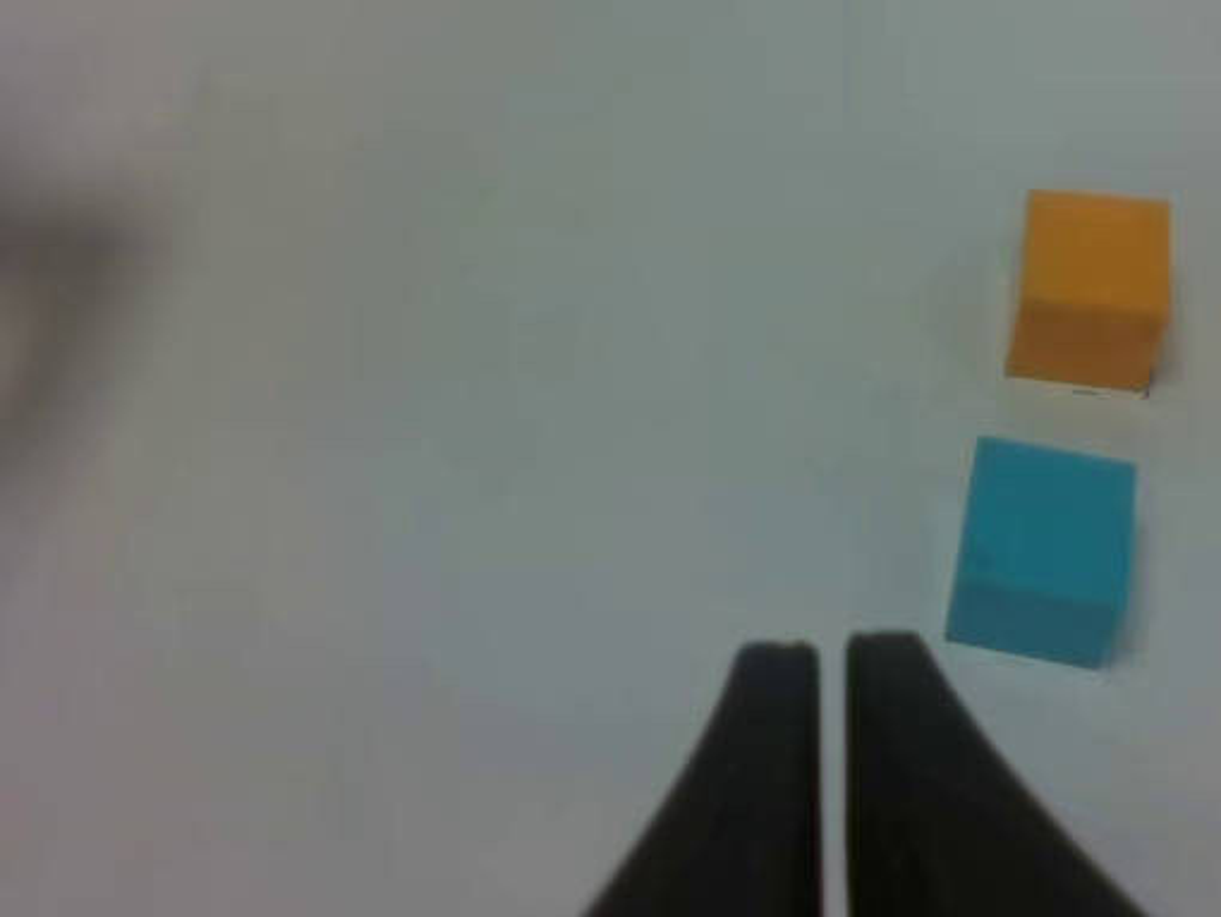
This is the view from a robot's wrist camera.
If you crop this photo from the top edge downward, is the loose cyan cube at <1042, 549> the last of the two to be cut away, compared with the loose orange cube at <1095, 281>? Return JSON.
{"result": "yes"}
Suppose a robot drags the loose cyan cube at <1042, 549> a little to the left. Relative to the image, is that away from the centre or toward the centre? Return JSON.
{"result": "toward the centre"}
